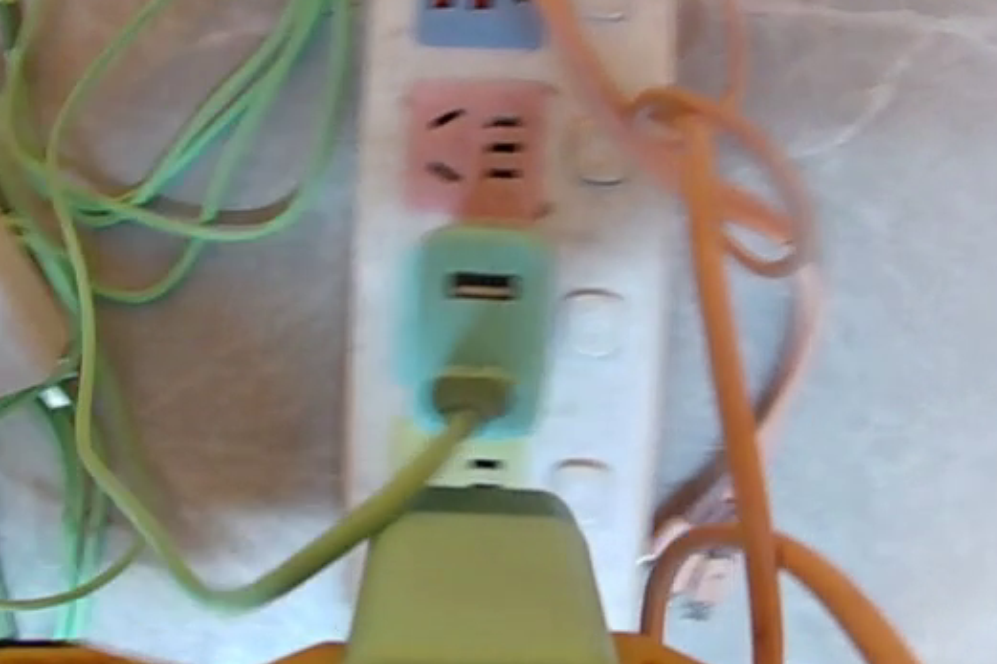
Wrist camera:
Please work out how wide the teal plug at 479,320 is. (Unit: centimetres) ~3.4 cm.
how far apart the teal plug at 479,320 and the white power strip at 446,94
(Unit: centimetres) ~5.7 cm.
